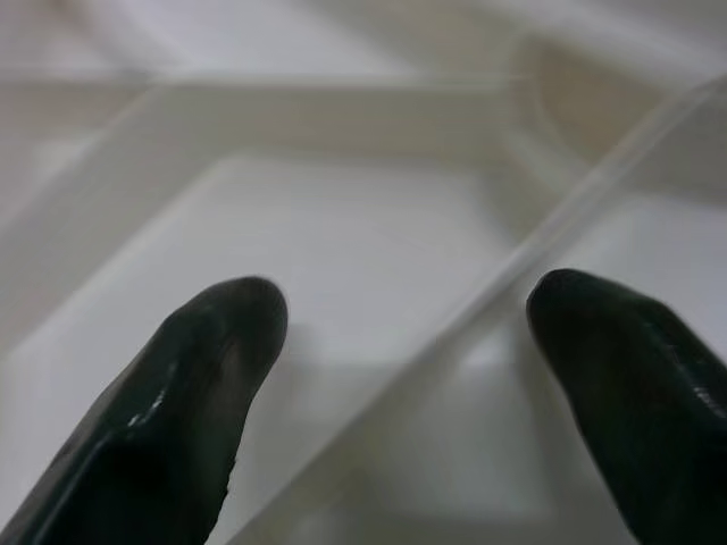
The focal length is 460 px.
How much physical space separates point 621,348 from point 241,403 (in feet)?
0.208

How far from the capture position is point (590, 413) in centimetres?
7.7

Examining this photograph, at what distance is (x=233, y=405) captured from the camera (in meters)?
0.077

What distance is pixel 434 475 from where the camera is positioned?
0.097 meters

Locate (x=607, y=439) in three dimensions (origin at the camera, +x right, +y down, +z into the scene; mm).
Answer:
(37, 26, 72)

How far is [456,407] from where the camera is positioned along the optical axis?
0.101m

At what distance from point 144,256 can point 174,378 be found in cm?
8.8

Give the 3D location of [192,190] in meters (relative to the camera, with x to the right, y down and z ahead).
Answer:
(-0.055, -0.026, 0.142)

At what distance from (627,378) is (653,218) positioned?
0.160 ft

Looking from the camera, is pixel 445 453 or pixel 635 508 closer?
pixel 635 508

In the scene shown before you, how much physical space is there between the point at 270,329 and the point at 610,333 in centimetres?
6.0

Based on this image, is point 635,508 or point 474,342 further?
point 474,342

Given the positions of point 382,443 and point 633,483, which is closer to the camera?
point 633,483

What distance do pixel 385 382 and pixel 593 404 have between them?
43mm

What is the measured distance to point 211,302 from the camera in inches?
3.11

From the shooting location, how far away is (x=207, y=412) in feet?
0.216

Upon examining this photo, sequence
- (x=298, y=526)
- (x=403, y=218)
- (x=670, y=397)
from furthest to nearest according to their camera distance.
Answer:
(x=403, y=218) > (x=298, y=526) > (x=670, y=397)

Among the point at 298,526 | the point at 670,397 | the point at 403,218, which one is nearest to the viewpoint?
the point at 670,397

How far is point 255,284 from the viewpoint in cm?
9.1

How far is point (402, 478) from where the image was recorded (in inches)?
3.82

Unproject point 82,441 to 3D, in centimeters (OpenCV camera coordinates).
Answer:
(-3.6, 2.1, 5.6)

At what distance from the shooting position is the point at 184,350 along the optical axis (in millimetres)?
65
